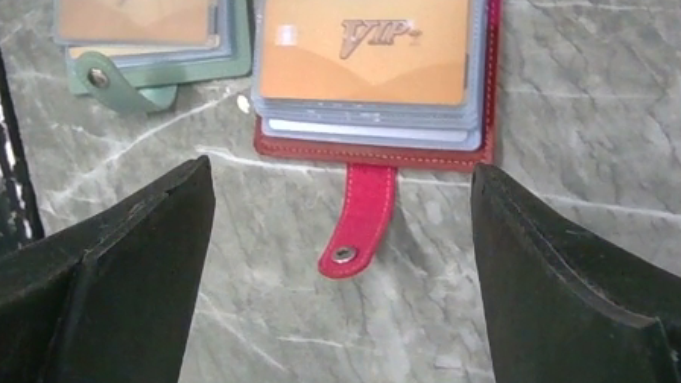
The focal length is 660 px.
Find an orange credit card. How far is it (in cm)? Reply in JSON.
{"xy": [367, 26], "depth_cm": 26.1}
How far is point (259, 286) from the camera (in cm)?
29.8
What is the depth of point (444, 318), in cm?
26.9
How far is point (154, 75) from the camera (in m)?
0.310
